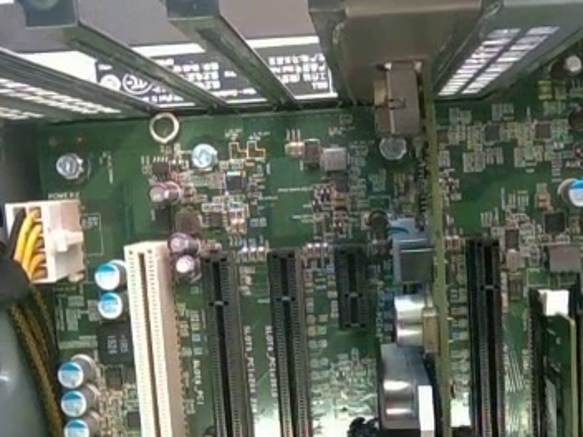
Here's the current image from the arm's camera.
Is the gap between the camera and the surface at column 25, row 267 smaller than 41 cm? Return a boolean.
True
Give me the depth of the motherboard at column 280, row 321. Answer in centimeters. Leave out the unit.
20.7
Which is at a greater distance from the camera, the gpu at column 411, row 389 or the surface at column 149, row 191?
surface at column 149, row 191
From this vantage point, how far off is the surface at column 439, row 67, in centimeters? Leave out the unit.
14.1
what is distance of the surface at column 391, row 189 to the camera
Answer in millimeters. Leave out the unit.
201
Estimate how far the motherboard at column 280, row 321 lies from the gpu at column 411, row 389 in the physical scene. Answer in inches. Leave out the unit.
3.2
